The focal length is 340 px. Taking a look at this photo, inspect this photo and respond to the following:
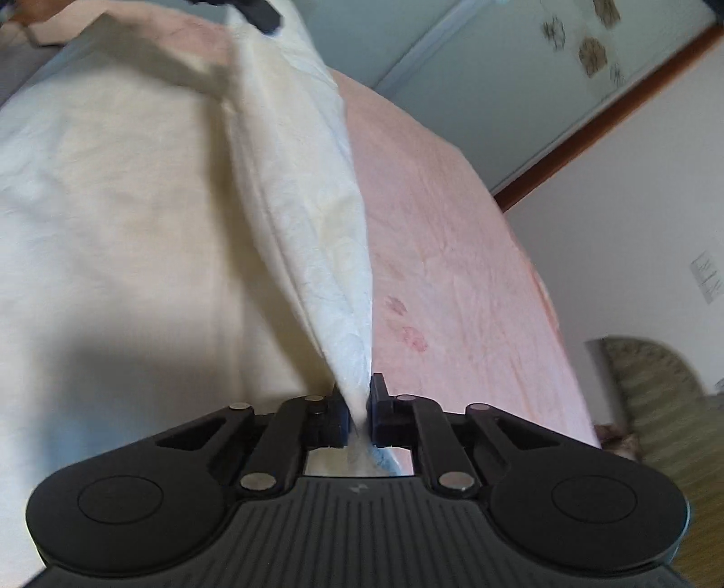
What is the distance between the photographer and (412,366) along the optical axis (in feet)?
0.757

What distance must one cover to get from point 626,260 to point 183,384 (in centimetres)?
137.2

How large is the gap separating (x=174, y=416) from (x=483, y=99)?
1.204 metres

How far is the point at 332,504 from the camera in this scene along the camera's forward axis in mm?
51

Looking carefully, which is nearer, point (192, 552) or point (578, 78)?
point (192, 552)

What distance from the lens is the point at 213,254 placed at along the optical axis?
0.548 ft

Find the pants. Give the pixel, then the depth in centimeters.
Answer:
[113, 203], 13.7 centimeters

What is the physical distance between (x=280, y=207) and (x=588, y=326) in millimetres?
1304

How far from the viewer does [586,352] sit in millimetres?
1067

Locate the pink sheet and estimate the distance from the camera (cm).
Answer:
(452,253), 35.6 cm

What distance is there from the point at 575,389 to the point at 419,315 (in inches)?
14.44

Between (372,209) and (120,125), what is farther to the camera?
(372,209)

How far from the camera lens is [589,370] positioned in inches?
41.13

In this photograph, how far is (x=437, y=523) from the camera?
0.149ft

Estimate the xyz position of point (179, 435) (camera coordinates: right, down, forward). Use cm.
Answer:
(-4.2, 3.0, 6.6)

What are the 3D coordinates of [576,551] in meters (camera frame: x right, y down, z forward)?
(0.033, 0.038, 0.033)

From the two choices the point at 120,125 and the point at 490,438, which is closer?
the point at 490,438

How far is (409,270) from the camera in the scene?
284 mm

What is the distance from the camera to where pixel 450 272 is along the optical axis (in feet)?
1.092
